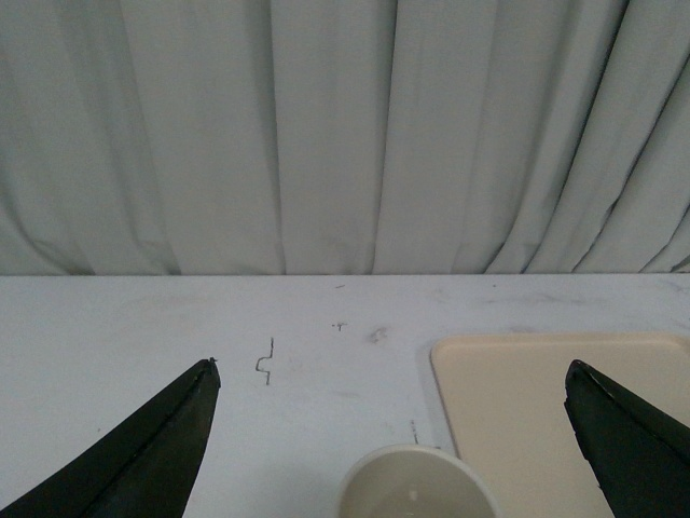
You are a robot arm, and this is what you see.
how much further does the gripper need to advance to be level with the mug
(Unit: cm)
Approx. 9.6 centimeters.
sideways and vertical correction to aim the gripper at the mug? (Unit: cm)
2.9 centimeters to the right / 19.5 centimeters down.
